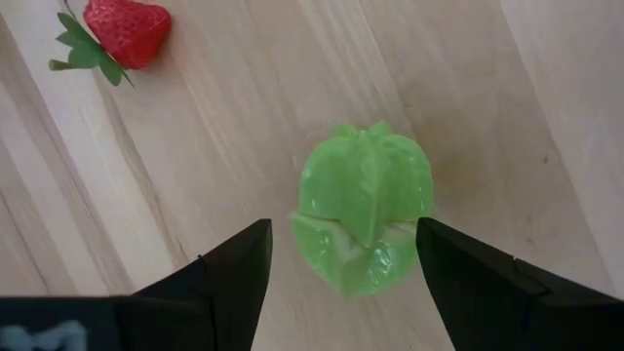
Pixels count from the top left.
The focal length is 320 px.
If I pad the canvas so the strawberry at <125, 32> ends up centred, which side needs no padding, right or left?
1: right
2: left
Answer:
1: right
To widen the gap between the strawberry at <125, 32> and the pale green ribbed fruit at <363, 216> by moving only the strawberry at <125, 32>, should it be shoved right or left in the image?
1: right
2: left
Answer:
2: left
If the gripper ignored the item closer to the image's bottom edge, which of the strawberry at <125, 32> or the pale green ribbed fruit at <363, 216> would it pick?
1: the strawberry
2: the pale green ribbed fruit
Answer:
1: the strawberry
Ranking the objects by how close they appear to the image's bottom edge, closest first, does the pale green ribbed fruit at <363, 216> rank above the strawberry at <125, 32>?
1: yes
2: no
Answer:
1: yes
